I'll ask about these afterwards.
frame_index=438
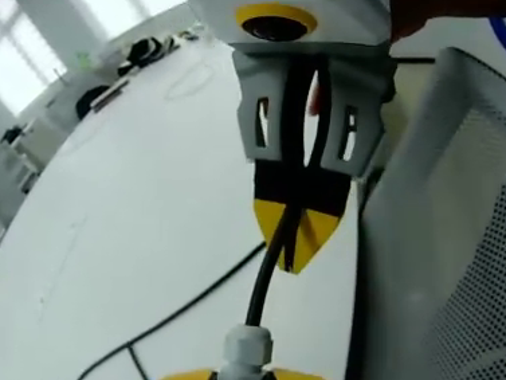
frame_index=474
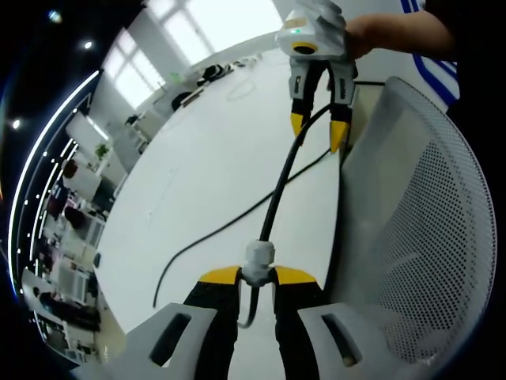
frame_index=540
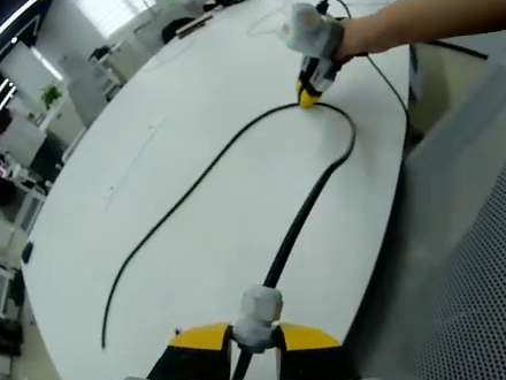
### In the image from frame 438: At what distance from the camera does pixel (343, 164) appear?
approx. 0.136m

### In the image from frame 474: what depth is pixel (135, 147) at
approx. 1.052m

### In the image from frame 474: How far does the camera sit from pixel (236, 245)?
approx. 0.342m

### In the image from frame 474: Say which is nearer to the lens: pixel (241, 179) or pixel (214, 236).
pixel (214, 236)

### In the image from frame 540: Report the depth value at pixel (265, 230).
approx. 0.334m

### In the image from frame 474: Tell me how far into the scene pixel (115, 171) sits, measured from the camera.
approx. 2.250m

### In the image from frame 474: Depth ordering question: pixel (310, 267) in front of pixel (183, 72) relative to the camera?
yes

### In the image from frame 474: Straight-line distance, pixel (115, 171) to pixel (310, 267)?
approx. 3.347m

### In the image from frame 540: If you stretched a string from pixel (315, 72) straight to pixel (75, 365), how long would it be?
approx. 0.755m

